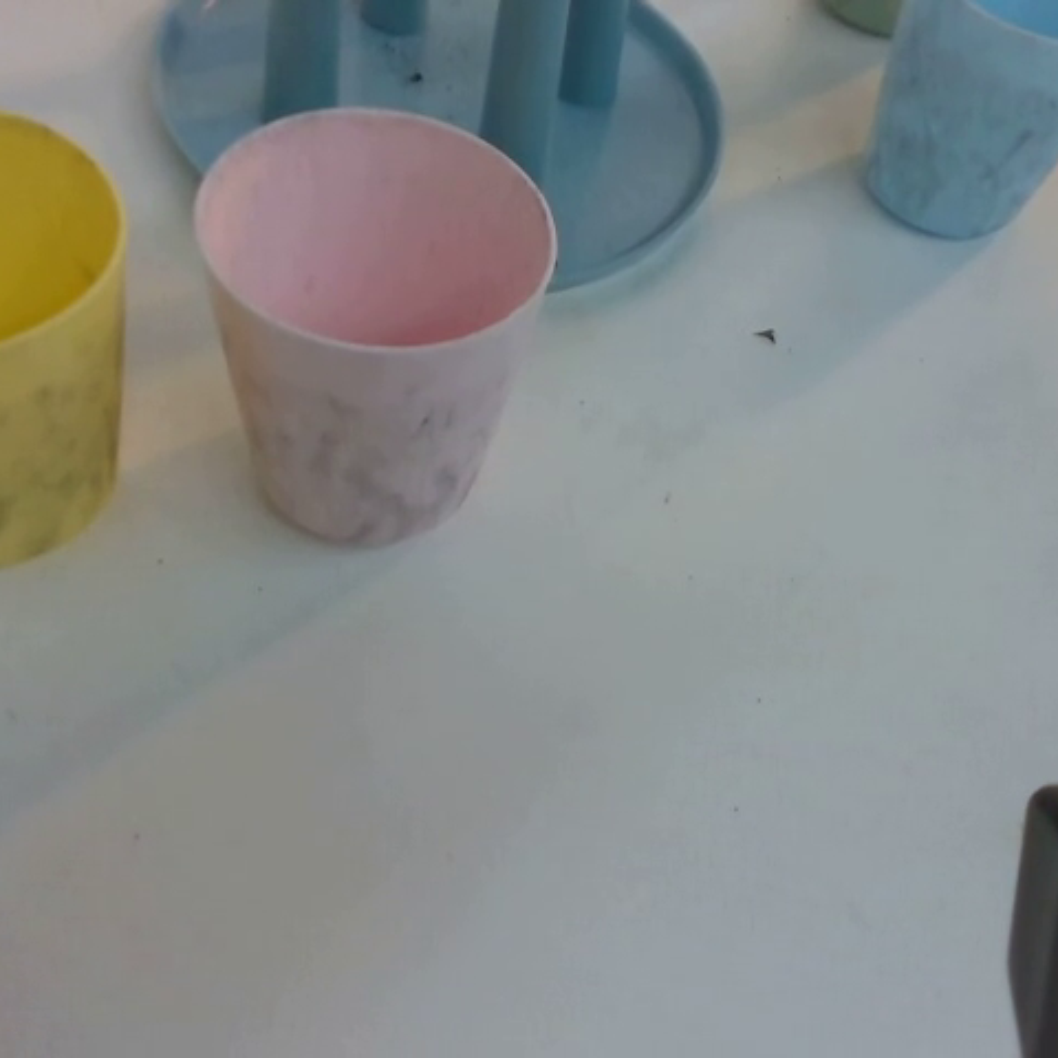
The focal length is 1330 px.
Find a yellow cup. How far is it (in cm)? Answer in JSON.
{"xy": [14, 210], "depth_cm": 31.2}
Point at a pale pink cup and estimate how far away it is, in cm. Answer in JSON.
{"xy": [378, 243], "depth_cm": 33.8}
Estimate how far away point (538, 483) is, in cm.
37.7
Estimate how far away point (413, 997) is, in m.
0.289
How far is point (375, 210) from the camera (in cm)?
33.1
